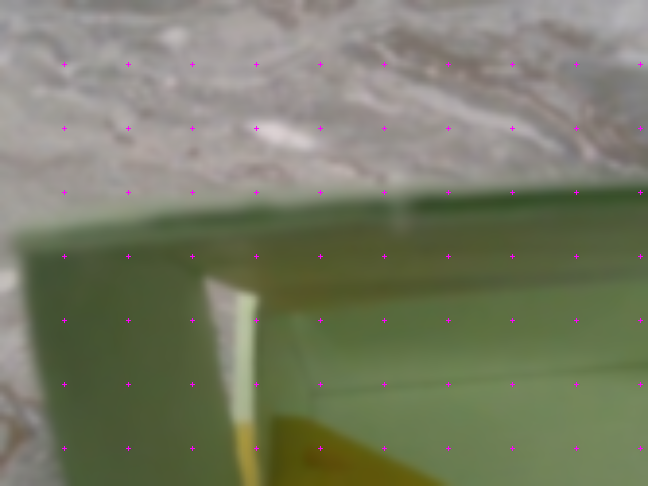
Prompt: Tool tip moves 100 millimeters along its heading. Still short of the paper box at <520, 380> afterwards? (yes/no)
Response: No.

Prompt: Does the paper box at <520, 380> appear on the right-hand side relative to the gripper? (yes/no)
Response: Yes.

